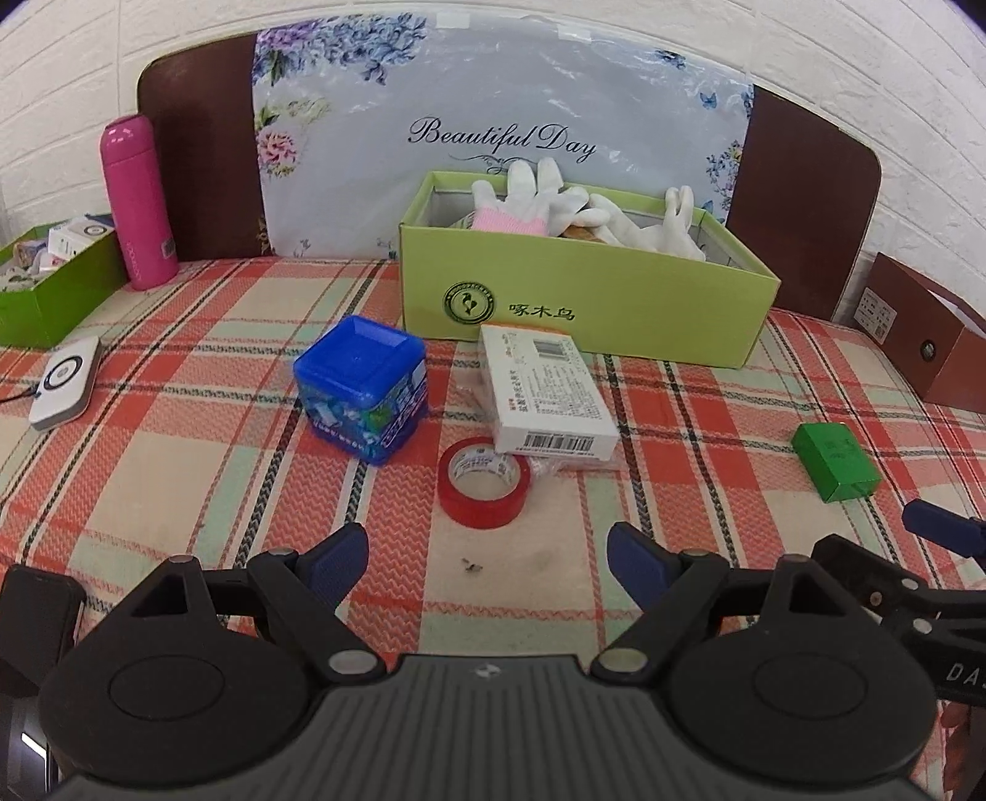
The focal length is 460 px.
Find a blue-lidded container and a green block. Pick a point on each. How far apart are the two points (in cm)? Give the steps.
Blue-lidded container: at (361, 379), depth ≈ 21.5 cm
Green block: at (840, 471), depth ≈ 24.8 cm
Gap in the image plane ≈ 31.2 cm
Depth gap = 24.8 − 21.5 = 3.3 cm
Total distance = √(gap in the image plane² + depth gap²) = √(31.2² + 3.3²) = 31.4 cm
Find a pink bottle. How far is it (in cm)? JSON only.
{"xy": [131, 170], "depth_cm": 30.3}
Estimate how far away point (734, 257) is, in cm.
34.1
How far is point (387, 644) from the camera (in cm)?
17.5
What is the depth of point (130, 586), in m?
0.17
